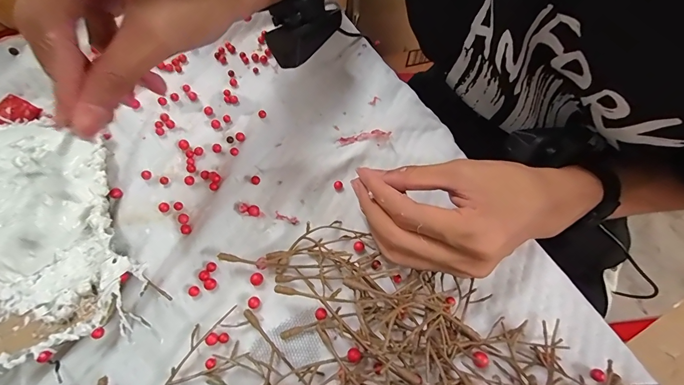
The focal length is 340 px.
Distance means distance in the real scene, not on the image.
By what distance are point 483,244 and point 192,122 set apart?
25.7 centimetres

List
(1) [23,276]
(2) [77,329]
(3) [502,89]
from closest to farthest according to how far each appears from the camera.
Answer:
(2) [77,329] < (1) [23,276] < (3) [502,89]

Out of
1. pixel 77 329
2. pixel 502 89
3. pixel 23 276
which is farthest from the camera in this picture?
pixel 502 89

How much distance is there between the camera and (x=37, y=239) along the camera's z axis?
230 millimetres

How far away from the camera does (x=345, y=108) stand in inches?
12.52

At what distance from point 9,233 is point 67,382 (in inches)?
4.23

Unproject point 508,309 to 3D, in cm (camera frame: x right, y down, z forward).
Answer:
(11.2, 7.9, 22.7)

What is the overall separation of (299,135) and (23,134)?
0.214 metres

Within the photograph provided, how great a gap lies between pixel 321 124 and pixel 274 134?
0.043m

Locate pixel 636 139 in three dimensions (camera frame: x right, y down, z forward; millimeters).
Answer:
(205, -37, 236)

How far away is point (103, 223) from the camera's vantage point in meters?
0.229

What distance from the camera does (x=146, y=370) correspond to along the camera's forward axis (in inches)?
8.06

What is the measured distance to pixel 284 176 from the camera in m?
0.276

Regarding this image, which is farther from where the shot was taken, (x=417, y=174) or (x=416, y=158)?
(x=416, y=158)

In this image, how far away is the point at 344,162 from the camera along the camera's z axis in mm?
279

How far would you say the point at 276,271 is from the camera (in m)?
0.233

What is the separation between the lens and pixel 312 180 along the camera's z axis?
10.64 inches

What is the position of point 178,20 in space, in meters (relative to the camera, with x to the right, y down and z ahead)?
(-0.081, -0.085, 0.169)

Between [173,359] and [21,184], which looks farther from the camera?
[21,184]

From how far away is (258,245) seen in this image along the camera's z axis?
0.809 ft

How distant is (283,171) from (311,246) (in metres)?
0.072

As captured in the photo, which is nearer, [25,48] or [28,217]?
[28,217]

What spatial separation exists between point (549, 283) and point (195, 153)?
289 millimetres
